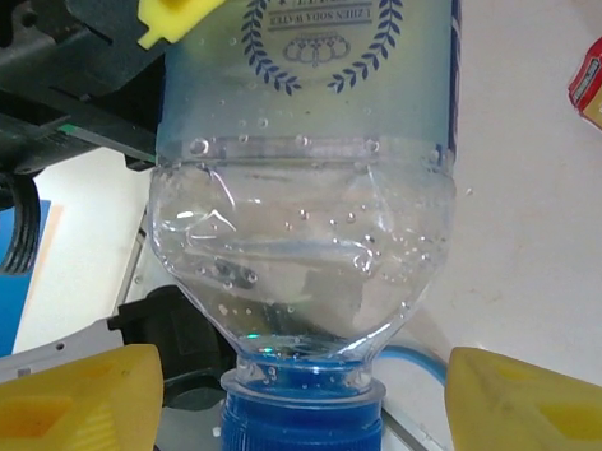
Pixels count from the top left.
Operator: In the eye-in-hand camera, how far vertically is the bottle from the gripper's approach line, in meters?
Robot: 0.032m up
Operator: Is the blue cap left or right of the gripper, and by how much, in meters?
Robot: 0.003m to the left
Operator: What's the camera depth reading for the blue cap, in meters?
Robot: roughly 0.085m
